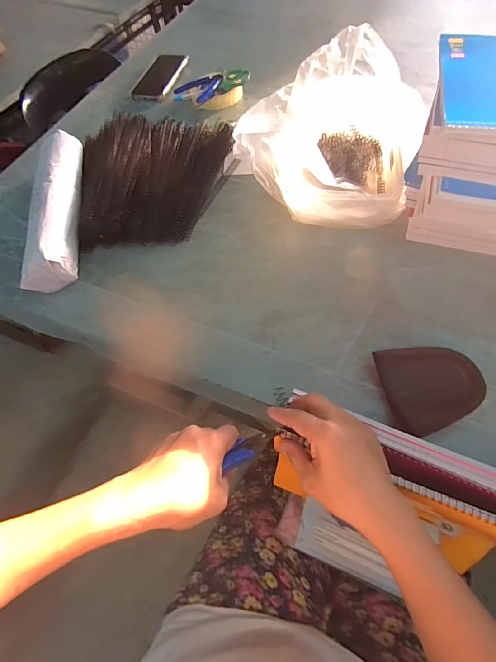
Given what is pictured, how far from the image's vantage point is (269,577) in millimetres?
478

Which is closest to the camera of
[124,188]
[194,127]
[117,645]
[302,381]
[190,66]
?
[302,381]

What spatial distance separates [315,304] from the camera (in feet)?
1.585

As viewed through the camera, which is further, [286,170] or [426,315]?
[286,170]

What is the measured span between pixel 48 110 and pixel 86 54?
8.61 inches

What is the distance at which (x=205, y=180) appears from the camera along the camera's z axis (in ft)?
2.015

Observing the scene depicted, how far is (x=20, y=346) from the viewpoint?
1.551m

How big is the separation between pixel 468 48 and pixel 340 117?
0.209 metres

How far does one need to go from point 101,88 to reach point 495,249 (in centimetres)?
88.8

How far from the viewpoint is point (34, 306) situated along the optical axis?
1.788ft

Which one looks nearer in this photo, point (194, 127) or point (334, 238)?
point (334, 238)

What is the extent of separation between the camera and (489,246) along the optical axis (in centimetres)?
46.6

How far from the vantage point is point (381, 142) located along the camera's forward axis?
1.944 ft

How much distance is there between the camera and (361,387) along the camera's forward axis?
42.0cm

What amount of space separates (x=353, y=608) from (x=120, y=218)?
606 millimetres

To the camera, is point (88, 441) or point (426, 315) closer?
point (426, 315)

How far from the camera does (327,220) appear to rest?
0.514m

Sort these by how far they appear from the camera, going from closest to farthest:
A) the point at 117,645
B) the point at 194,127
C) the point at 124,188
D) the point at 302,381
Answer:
the point at 302,381 < the point at 124,188 < the point at 194,127 < the point at 117,645

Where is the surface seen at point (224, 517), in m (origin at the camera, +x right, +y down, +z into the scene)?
(-0.030, 0.259, 0.532)

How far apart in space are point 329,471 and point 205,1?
1279mm

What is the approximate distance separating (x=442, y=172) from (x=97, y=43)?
1.472 metres

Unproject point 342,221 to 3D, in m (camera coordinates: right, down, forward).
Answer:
(0.138, -0.160, 0.509)

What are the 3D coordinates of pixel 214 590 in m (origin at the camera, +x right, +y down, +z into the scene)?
(-0.040, 0.317, 0.476)
